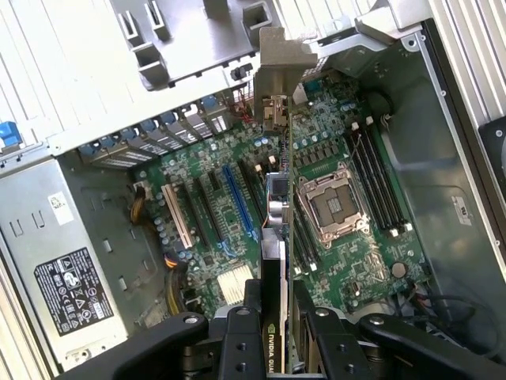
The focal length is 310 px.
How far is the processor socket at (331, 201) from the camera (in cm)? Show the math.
True size ~ 8.0 cm
Edges: (321, 177), (345, 233)
Size in pixels = sqrt((345 - 321)**2 + (233 - 177)**2) = 61 px
Depth = focal length * true size / size in pixels = 310 * 8.0 / 61 = 40.7 cm
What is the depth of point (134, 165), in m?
0.39
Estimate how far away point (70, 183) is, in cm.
27.0
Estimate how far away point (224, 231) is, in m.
0.41
